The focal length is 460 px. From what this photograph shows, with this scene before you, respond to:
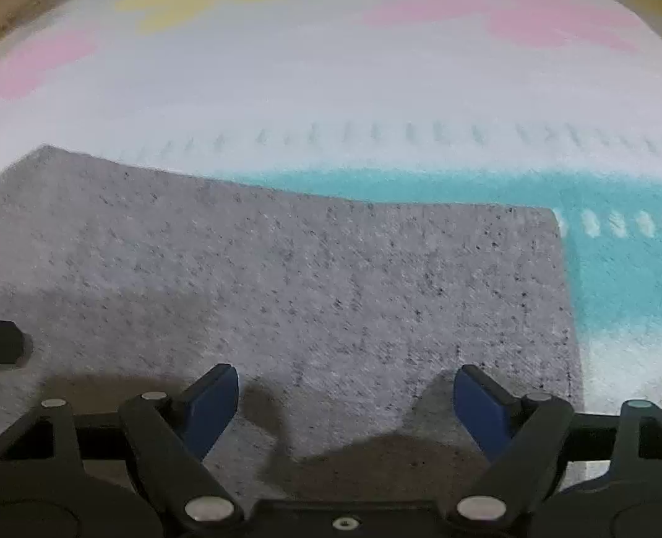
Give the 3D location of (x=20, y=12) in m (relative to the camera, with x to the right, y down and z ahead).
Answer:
(-0.685, -0.561, 0.736)

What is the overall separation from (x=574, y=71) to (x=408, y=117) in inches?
6.89

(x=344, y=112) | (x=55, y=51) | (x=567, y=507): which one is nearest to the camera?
(x=567, y=507)

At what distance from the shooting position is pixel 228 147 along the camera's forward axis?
0.31 metres

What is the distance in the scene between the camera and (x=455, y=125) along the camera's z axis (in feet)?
1.00

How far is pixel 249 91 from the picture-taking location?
0.36 metres

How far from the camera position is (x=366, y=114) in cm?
32.1

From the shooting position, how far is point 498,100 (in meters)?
0.32

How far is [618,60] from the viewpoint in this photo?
13.97 inches

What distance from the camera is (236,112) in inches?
13.44

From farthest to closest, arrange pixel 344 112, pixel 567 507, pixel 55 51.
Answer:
pixel 55 51 > pixel 344 112 > pixel 567 507

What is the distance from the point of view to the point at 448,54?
370 millimetres

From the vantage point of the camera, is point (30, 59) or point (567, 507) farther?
point (30, 59)

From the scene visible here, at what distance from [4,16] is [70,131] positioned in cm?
70.7

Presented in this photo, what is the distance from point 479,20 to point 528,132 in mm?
197

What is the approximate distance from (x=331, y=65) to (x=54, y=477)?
0.38 metres

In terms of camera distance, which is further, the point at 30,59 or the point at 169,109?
the point at 30,59

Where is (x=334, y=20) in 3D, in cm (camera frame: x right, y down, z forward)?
(0.1, -25.6, 43.3)

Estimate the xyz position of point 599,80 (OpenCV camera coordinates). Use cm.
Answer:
(23.2, -16.7, 33.4)

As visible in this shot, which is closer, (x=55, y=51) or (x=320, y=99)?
(x=320, y=99)

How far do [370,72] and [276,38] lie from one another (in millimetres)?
124

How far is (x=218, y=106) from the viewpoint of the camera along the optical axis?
1.154 ft

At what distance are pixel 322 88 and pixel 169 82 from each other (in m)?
0.15
